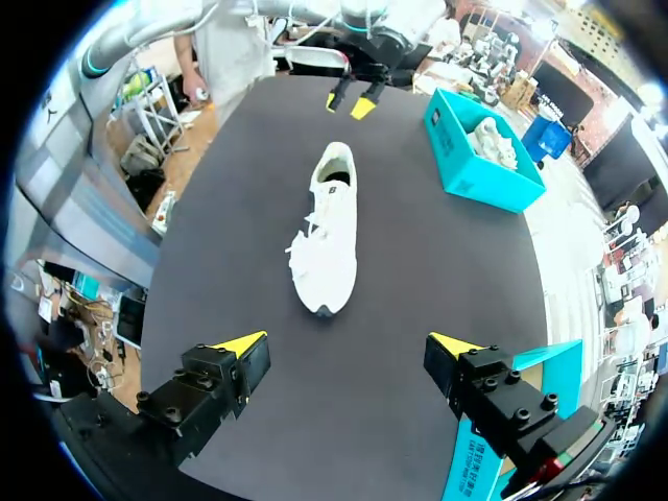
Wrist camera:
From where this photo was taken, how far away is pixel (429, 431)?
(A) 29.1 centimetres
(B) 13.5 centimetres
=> (A)
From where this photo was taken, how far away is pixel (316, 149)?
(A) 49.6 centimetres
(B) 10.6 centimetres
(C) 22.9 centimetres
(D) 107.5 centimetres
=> (A)
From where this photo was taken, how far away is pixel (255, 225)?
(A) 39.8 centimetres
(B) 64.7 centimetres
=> (A)
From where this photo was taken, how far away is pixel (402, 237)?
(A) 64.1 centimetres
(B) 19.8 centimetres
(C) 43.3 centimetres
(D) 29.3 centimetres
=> (C)
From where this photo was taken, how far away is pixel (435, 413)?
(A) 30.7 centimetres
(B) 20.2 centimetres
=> (A)
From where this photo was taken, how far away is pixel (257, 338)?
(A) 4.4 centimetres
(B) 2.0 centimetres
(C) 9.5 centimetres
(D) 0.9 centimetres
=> (C)
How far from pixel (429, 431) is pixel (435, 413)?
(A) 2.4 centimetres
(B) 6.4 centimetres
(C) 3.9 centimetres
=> (C)
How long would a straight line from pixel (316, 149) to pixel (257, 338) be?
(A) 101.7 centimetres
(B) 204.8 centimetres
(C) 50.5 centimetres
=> (C)
